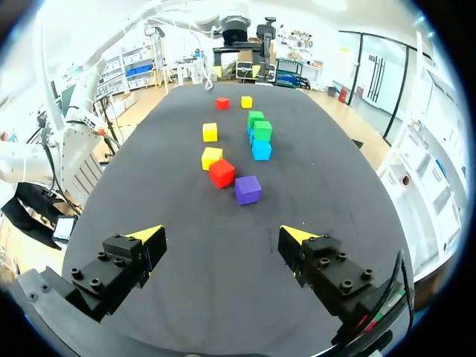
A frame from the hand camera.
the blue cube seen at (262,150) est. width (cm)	3.7
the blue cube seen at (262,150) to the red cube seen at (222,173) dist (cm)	9.9
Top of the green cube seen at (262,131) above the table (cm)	5.9
